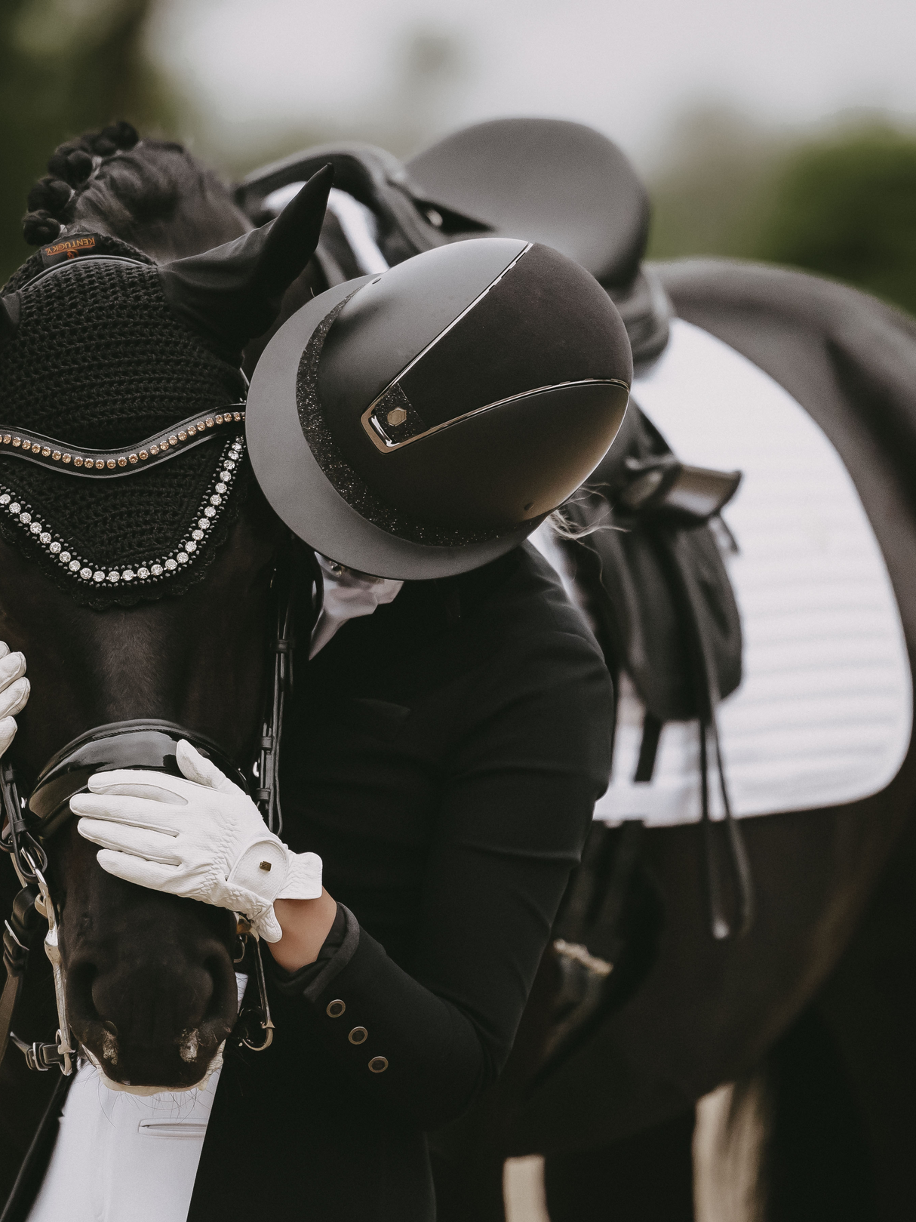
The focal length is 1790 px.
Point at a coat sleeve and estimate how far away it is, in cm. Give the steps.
Location: (475, 888)
Edge pixels: (384, 1103), (585, 638)
Span in pixels = √((585 - 384)² + (1103 - 638)²) = 507 px
Real span ≈ 41.2 cm
Distance from the camera = focal length × real span / span in pixels = 1790 × 41.2 / 507 = 145.5 cm
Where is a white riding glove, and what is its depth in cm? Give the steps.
Location: (195, 840)
Edge pixels: (80, 793), (317, 896)
Span in pixels = √((317 - 80)² + (896 - 793)²) = 258 px
Real span ≈ 18.2 cm
Distance from the camera = focal length × real span / span in pixels = 1790 × 18.2 / 258 = 126.3 cm
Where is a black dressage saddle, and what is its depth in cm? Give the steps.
Location: (618, 507)
Edge pixels: (479, 126), (714, 933)
Span in pixels = √((714 - 479)² + (933 - 126)²) = 841 px
Real span ≈ 97.9 cm
Distance from the camera = focal length × real span / span in pixels = 1790 × 97.9 / 841 = 208.4 cm
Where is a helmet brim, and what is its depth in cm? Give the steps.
Location: (314, 487)
Edge pixels: (258, 362), (416, 580)
Span in pixels = √((416 - 258)² + (580 - 362)²) = 269 px
Real span ≈ 20.5 cm
Distance from the camera = focal length × real span / span in pixels = 1790 × 20.5 / 269 = 136.4 cm
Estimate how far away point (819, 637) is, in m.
2.310
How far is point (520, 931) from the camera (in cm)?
145.2
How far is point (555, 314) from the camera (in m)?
1.327
